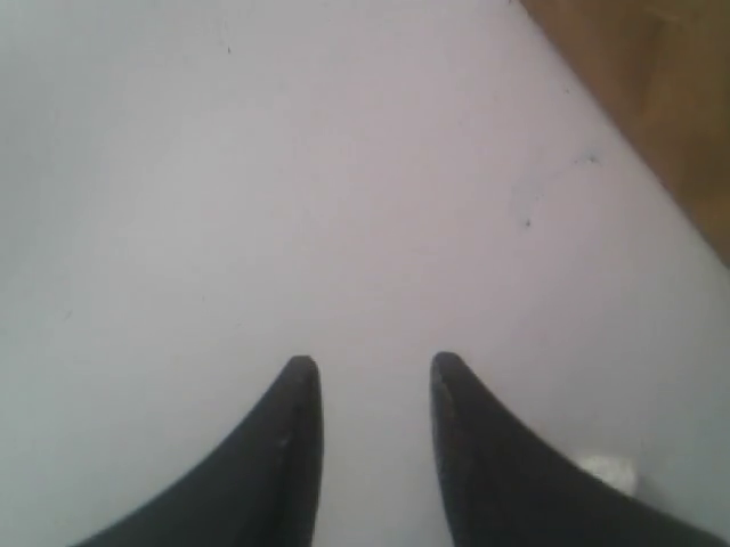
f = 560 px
<question>Could you tell me how far apart the surface at (252, 67) and the surface at (358, 180) really are (centimetres)? Digits only.</question>
<answer>6.2</answer>
<question>Depth estimate for the surface at (431, 148), please. (Unit: centimetres) Digits only.</question>
<answer>20.8</answer>
<question>Camera-to-surface at (139, 290) range (centimetres)? Digits only.</question>
<answer>20.6</answer>
<question>Need the farther of the surface at (314, 255) and the surface at (670, 22) from the camera.</question>
<answer>surface at (314, 255)</answer>
<question>Determine whether the surface at (358, 180) is located at a distance greater than 10 centimeters from the camera. Yes or no?</question>
<answer>Yes</answer>
<question>What depth would a depth sensor at the camera report for the surface at (470, 42) (centimetres)? Digits only.</question>
<answer>21.4</answer>
